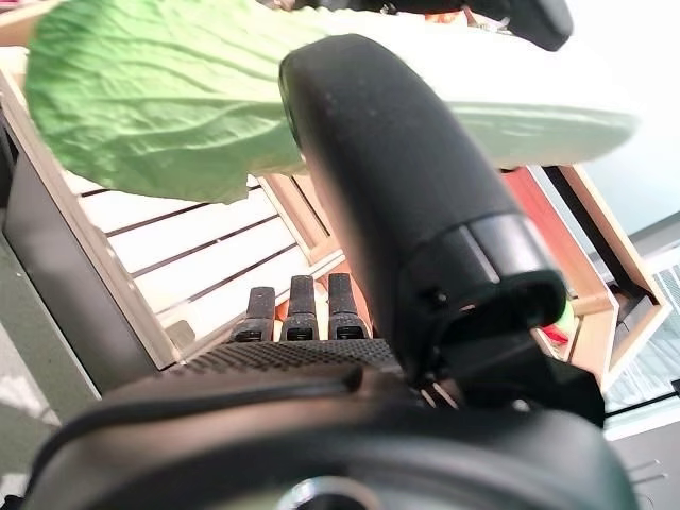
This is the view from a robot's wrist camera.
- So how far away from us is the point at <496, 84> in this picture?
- 6.2 inches
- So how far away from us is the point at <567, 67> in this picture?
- 6.7 inches
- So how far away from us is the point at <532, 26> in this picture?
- 6.6 inches
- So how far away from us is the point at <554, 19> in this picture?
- 6.4 inches
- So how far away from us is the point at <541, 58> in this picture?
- 6.6 inches
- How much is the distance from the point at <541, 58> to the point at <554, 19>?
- 0.8 inches
